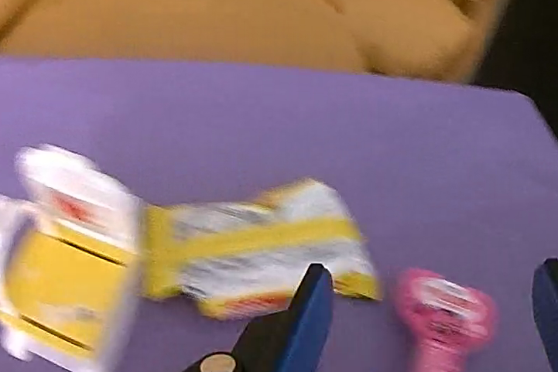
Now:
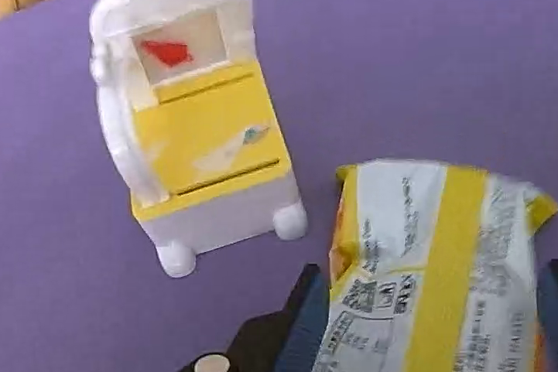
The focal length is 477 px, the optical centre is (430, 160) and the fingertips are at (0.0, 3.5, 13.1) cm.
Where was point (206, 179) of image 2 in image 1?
[43, 323]
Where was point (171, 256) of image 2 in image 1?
[15, 345]
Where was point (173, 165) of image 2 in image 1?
[27, 296]
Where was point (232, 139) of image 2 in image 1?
[70, 306]
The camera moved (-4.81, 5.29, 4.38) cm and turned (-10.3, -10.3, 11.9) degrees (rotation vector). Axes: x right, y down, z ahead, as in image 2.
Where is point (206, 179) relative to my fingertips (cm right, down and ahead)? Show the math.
Same point in image 1: (43, 323)
Lens distortion: too large to triangulate
Estimated depth ≈ 13.6 cm
Right of the camera ≈ -6.9 cm
Down from the camera ≈ 0.6 cm
From the fingertips = (right, down, depth) - fingertips = (-6.9, 0.6, 13.6) - (0.0, 3.5, 13.1) = (-6.9, -2.9, 0.5) cm
Between the fingers? no
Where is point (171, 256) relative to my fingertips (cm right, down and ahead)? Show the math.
Same point in image 1: (15, 345)
Lens distortion: too large to triangulate
Estimated depth ≈ 14.0 cm
Right of the camera ≈ -8.6 cm
Down from the camera ≈ 3.2 cm
From the fingertips = (right, down, depth) - fingertips = (-8.6, 3.2, 14.0) - (0.0, 3.5, 13.1) = (-8.6, -0.3, 0.9) cm
Between the fingers? no
